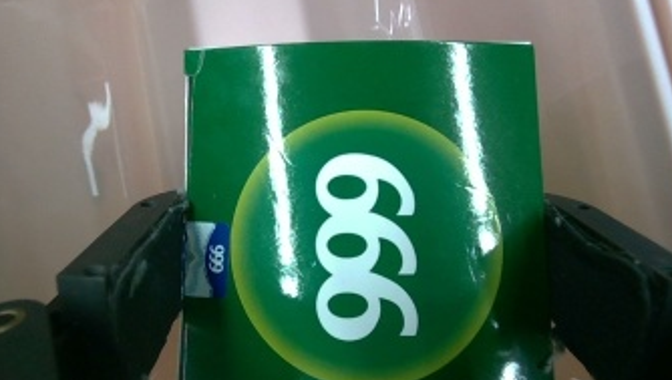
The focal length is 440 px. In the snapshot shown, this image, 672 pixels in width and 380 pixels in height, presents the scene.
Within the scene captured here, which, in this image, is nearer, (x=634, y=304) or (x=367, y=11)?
(x=634, y=304)

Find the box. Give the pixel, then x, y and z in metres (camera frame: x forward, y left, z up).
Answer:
(365, 246), at (0.085, -0.006, -0.011)

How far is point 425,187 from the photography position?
8.6 centimetres

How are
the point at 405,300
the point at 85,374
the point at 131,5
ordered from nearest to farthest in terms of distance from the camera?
1. the point at 85,374
2. the point at 405,300
3. the point at 131,5

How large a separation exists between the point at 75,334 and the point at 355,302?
4.8 cm

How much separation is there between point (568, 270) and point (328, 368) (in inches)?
1.89

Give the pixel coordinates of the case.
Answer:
[21, 95]

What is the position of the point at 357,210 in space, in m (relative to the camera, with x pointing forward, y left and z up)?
(0.086, -0.004, -0.004)

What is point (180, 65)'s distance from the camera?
0.712 ft

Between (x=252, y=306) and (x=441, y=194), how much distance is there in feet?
0.141

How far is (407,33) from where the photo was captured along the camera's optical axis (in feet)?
0.734

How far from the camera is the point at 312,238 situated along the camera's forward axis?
86 mm

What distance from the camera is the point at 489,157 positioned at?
3.43 inches

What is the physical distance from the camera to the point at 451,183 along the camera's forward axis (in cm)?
8.6

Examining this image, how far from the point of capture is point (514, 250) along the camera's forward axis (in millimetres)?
86

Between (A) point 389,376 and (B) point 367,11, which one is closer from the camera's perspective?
(A) point 389,376

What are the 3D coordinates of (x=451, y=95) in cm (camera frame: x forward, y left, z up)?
(8.7, -2.3, 1.9)

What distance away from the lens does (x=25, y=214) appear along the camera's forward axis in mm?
113

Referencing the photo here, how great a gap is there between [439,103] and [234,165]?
43 mm
